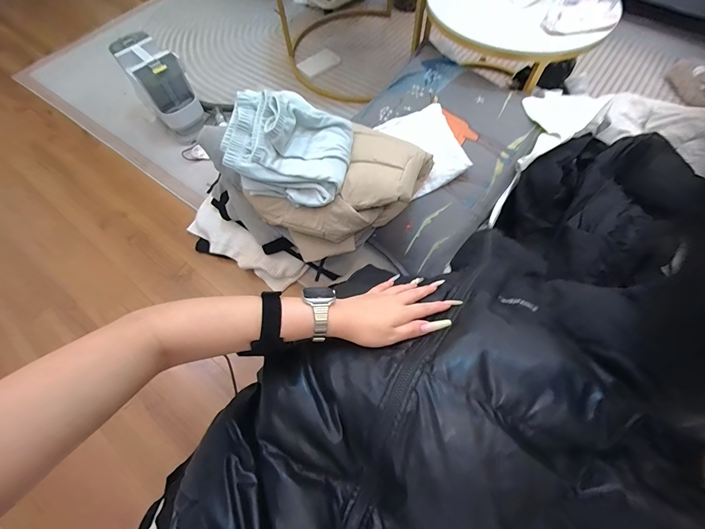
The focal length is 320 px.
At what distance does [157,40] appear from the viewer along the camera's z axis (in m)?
1.38

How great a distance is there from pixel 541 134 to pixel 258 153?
0.70m

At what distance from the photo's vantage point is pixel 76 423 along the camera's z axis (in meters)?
0.24

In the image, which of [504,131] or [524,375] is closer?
[524,375]

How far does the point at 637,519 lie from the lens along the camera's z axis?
323 millimetres

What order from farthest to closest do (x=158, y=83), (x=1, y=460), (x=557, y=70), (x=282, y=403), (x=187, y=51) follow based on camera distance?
(x=187, y=51) > (x=557, y=70) > (x=158, y=83) > (x=282, y=403) > (x=1, y=460)

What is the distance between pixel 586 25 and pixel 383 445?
108.9cm

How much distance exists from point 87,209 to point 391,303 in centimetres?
121.7

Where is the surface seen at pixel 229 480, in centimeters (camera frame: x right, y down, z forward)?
(-13.8, 24.1, 36.0)

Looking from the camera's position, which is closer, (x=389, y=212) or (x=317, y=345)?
(x=317, y=345)

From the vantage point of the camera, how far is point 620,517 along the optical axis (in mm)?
329

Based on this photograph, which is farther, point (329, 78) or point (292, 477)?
point (329, 78)

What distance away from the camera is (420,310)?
424mm

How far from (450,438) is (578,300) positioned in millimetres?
294

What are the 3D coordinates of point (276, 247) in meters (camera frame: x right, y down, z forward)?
(-0.214, -0.048, 0.914)

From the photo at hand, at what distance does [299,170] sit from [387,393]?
1.638ft

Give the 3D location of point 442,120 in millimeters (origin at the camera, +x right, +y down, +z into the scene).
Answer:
(243, -389, 874)

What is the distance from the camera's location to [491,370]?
1.167ft

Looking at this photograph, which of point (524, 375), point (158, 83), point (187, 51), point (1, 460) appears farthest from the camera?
point (187, 51)

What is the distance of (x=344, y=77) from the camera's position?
4.406 ft

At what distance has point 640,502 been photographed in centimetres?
32.1

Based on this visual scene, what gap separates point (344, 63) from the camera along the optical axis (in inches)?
53.58

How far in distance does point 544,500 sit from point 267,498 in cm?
29.0
